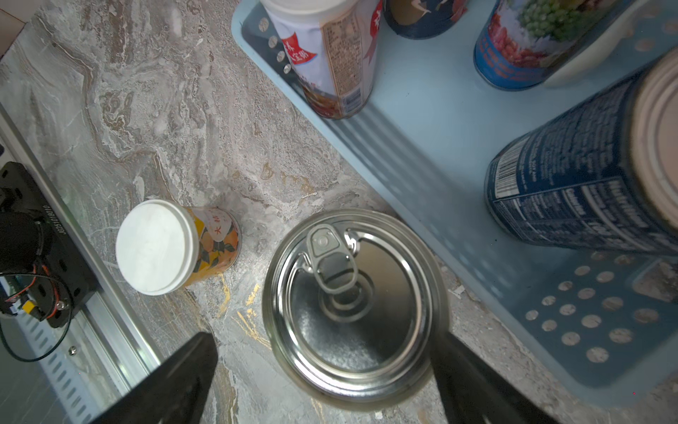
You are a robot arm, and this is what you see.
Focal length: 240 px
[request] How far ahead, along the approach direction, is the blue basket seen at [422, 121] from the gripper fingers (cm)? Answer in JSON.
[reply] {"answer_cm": 16.2}
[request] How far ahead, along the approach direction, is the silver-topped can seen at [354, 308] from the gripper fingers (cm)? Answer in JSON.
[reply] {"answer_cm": 1.9}
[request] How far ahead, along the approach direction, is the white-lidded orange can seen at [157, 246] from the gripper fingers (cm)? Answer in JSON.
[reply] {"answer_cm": 8.0}
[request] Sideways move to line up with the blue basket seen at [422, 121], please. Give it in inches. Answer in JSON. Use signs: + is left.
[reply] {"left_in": -3.3}
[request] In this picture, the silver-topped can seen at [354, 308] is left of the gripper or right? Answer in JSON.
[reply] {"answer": "right"}
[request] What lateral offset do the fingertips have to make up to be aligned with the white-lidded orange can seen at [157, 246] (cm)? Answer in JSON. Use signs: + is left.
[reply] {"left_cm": 12.5}
